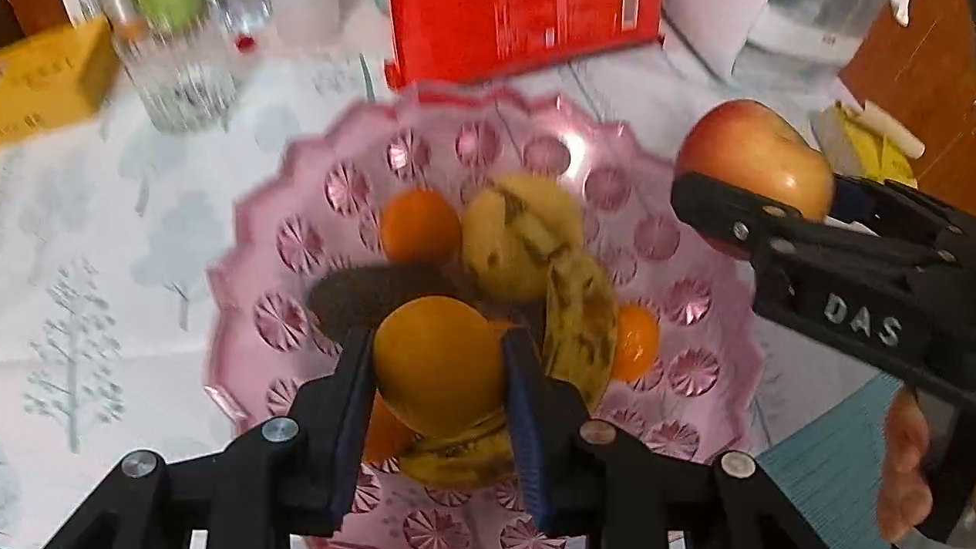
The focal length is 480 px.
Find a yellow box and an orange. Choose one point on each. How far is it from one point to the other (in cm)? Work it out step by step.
Yellow box: pixel (49, 81), depth ≈ 29.3 cm
Orange: pixel (418, 227), depth ≈ 24.0 cm
Difference across the image ≈ 34.0 cm
Depth difference = 29.3 − 24.0 = 5.3 cm
Total distance = √(difference across the image² + depth difference²) = √(34.0² + 5.3²) = 34.4 cm
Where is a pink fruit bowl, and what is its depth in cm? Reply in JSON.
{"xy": [439, 547], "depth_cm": 16.0}
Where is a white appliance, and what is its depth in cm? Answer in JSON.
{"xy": [765, 11], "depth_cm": 32.3}
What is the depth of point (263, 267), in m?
0.218
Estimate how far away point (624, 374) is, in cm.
21.7
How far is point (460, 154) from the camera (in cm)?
28.5
